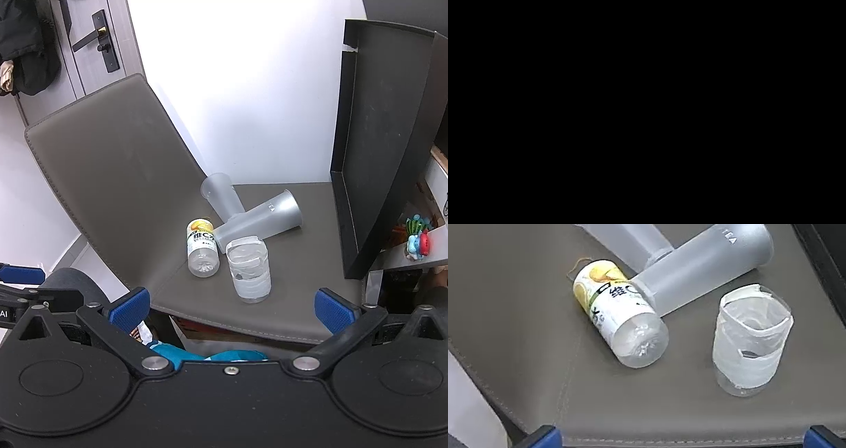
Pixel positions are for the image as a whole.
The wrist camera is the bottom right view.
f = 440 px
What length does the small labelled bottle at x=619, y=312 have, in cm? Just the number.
13.6
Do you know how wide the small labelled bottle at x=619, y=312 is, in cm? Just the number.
6.1
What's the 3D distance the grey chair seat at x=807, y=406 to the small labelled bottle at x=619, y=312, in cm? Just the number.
22.6
